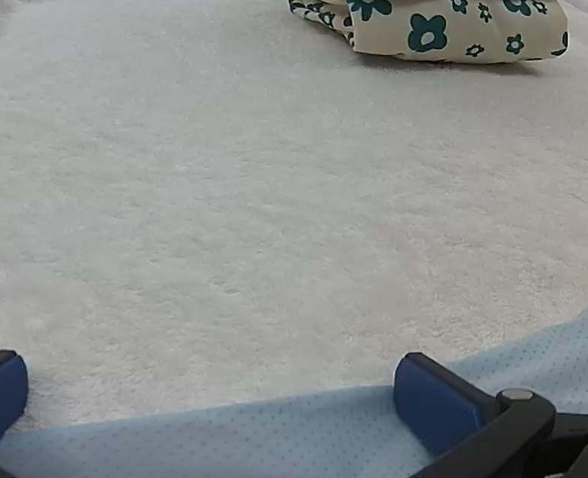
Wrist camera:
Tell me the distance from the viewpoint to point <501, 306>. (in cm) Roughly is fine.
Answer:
19 cm
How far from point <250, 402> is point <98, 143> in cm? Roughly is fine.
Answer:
15 cm
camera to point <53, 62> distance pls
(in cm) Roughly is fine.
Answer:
30 cm
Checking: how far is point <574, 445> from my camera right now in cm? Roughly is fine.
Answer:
8 cm
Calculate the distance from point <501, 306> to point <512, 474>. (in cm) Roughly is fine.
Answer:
12 cm
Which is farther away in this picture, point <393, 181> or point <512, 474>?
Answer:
point <393, 181>
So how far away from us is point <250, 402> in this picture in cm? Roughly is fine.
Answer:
13 cm
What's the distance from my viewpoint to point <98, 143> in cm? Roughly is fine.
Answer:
23 cm
